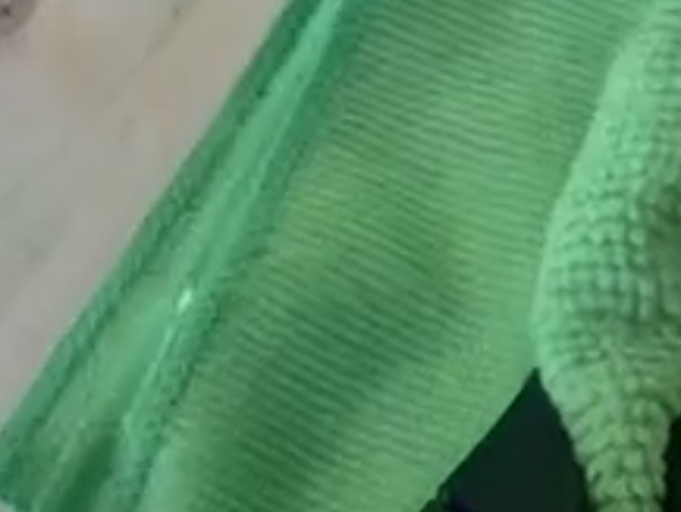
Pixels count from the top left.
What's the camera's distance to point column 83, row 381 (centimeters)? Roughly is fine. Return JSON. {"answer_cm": 16}
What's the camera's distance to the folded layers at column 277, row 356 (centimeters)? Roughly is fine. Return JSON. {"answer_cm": 15}
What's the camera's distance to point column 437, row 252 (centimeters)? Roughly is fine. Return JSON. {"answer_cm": 15}
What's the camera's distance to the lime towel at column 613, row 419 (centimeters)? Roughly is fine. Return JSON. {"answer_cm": 9}
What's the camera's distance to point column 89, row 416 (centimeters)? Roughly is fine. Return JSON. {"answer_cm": 15}
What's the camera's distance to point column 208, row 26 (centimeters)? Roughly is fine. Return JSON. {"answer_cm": 18}
